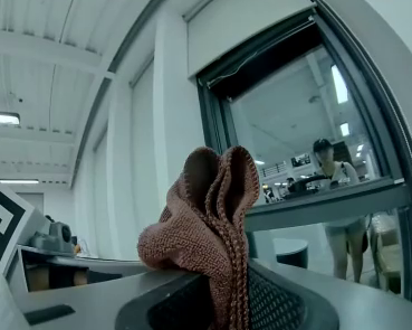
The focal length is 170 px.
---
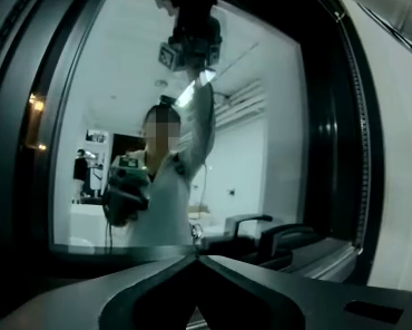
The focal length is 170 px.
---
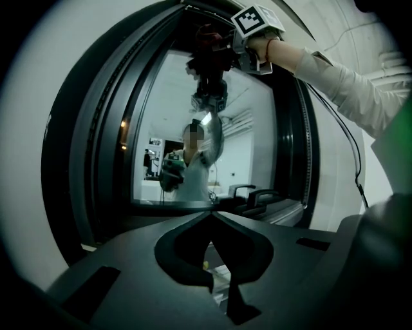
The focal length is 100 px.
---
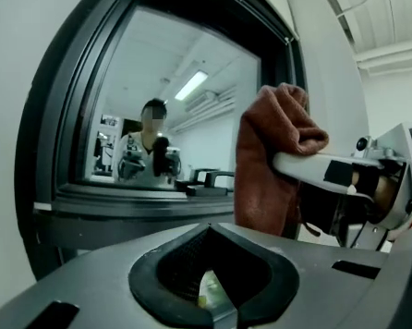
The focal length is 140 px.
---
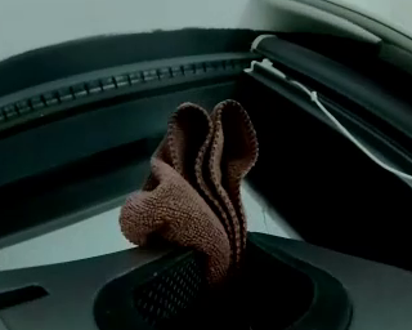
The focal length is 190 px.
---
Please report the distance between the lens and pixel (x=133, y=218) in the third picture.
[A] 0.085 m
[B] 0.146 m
[B]
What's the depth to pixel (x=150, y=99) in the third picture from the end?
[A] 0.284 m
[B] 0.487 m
[A]
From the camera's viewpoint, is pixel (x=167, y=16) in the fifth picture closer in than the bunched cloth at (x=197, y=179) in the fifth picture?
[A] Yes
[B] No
[B]
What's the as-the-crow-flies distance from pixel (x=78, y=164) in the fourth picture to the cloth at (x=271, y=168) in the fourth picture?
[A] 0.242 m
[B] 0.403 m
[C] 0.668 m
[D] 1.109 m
[B]
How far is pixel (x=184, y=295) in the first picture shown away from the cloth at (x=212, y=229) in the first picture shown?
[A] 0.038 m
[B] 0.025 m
[A]
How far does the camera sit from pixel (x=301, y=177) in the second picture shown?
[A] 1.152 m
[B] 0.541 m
[B]
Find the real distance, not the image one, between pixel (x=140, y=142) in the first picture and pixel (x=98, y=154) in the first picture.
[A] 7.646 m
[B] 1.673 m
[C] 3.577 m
[B]
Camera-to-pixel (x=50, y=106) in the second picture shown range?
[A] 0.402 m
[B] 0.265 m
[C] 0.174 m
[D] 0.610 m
[C]
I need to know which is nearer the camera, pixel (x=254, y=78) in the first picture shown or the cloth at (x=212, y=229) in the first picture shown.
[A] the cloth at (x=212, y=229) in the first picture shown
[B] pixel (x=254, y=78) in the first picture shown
[A]
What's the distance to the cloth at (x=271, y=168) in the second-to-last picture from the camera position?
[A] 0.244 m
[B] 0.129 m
[B]
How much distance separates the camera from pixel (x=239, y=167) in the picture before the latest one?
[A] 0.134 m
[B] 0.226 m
[A]
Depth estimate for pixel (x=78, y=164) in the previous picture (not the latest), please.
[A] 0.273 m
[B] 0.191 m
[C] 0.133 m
[A]
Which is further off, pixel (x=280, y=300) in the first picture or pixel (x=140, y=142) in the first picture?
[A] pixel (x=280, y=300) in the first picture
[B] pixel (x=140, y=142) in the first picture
[B]
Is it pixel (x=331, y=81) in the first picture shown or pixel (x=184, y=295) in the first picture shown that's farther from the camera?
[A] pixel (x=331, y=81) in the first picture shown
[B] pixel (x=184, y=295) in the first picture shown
[A]
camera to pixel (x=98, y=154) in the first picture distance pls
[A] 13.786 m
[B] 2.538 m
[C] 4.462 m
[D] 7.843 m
[B]
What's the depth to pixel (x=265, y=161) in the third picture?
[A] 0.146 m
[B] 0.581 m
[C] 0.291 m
[B]
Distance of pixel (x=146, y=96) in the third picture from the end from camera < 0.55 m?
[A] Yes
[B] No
[A]
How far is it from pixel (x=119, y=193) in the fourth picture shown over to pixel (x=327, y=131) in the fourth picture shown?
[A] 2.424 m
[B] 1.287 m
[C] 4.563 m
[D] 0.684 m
[D]
